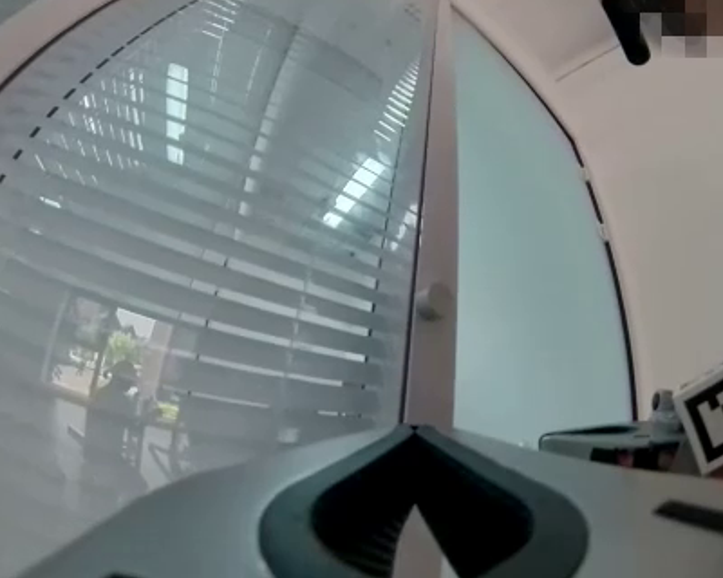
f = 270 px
Q1. Compute the depth of the point at (647, 176) in camera coordinates.
A1. 32.4 in.

Q2. Estimate the distance from the camera to the point at (360, 324).
A2. 8.8 in.

Q3. How far is the point at (566, 167) from me, looking through this camera?
A3. 33.0 in.

Q4. How far is the point at (362, 277) from where the picture was taken?
A4. 9.3 in.

